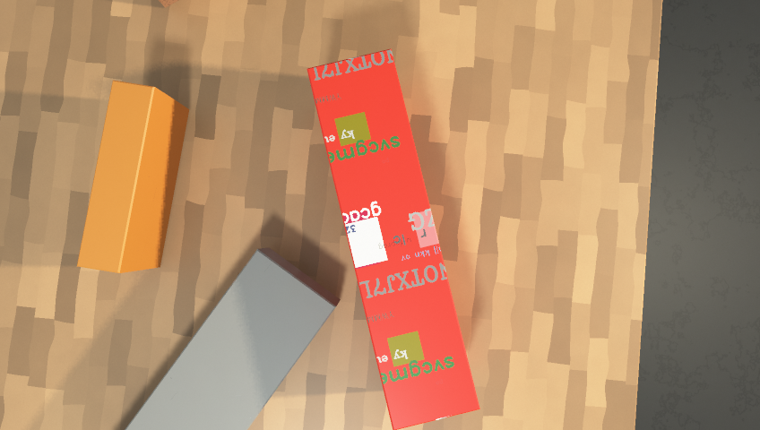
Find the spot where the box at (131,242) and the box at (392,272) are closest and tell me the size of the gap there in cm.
8.9
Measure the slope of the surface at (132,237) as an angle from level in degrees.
90
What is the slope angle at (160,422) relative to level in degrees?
0
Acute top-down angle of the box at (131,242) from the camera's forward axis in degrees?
8
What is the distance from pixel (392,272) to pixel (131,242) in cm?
15.2
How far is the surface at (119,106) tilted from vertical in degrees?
90
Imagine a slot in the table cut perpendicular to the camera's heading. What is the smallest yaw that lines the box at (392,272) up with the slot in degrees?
76
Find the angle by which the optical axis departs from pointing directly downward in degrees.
2
